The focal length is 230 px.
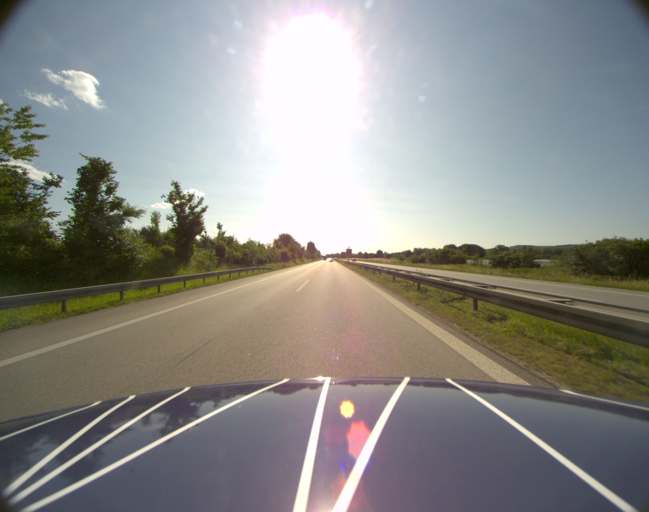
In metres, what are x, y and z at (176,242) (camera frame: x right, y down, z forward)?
(-13.47, -1.22, 21.66)

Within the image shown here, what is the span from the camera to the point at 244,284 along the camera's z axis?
15.9m

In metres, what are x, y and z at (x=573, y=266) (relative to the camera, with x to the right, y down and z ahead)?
(26.32, 1.19, 24.28)

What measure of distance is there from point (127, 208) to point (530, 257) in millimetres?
41795

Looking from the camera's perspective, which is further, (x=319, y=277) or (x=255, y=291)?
(x=319, y=277)

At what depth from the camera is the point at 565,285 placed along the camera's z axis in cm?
1442

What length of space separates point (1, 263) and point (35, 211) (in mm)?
5819

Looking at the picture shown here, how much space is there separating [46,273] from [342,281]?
47.7ft

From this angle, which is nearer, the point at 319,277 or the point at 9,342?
the point at 9,342

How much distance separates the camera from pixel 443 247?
5339 cm

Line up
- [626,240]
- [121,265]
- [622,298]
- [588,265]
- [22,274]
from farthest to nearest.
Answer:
[588,265] → [626,240] → [121,265] → [22,274] → [622,298]

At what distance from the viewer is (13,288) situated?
30.8 feet

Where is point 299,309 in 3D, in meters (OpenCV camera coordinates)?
(-0.80, 1.75, 7.59)

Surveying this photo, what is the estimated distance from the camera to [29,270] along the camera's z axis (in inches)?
396

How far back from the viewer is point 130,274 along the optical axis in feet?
48.4

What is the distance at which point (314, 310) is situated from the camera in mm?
7502

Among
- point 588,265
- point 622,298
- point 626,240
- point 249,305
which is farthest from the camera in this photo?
point 588,265

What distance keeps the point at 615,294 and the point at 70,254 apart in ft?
87.6

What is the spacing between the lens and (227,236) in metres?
37.4

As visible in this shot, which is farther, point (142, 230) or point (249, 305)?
point (142, 230)

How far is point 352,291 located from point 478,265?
38687 millimetres

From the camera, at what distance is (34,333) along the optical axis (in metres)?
5.98

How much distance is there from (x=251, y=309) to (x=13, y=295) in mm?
9601
